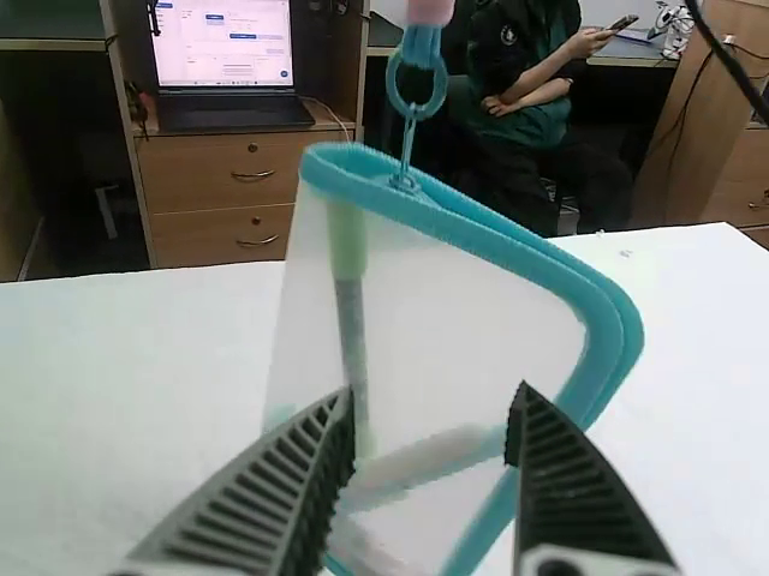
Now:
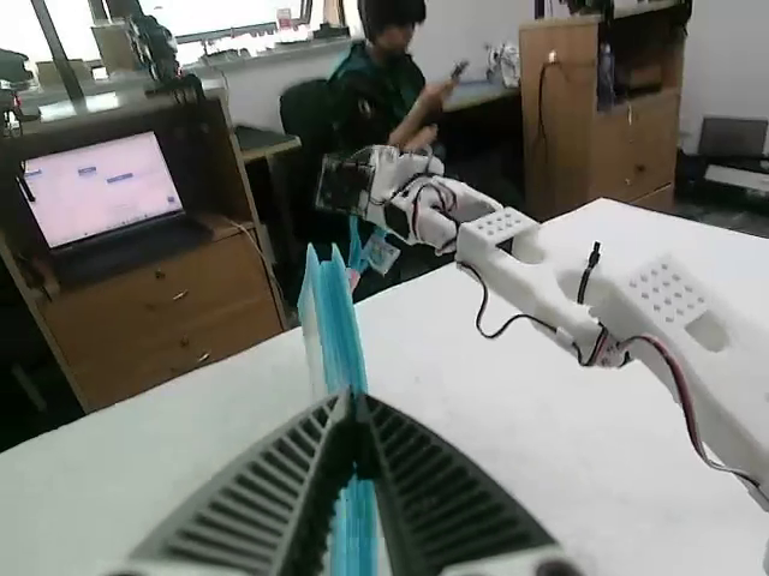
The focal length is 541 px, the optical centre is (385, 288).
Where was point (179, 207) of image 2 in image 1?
[290, 83]
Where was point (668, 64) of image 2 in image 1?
out of view
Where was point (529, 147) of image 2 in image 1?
[663, 130]
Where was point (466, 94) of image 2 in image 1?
[618, 51]
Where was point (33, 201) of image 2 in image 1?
[156, 34]
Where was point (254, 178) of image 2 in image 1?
[369, 75]
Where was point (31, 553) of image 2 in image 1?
[69, 385]
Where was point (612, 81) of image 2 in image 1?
out of view
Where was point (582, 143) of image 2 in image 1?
[722, 145]
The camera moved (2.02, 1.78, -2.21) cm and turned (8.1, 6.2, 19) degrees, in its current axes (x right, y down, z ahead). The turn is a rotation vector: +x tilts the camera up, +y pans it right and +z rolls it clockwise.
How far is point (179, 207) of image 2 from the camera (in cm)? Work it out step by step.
Same point in image 1: (290, 83)
Lens distortion: small
Without the rotation = (290, 83) rotated by (-8.1, -6.2, -19) degrees = (185, 211)
Disparity in x = 185 - 179 = 6 px, too small to triangulate
Estimated depth ~ 143.8 cm
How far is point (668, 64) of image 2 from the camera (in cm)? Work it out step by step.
Same point in image 1: out of view, so can't triangulate
Estimated depth ~ 200.8 cm
